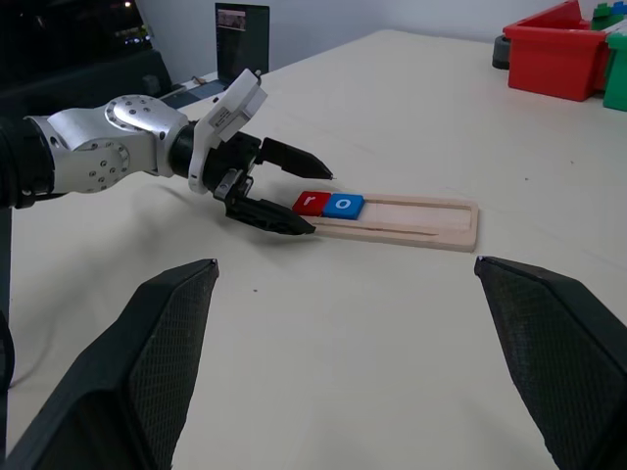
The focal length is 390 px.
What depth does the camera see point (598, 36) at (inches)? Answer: 16.3in
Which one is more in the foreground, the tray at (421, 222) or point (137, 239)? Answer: the tray at (421, 222)
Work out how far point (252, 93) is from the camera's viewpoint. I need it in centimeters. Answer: 30.1cm
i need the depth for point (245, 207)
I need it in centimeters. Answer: 32.2cm
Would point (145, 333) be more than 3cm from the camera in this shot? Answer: yes
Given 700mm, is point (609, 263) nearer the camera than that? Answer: yes
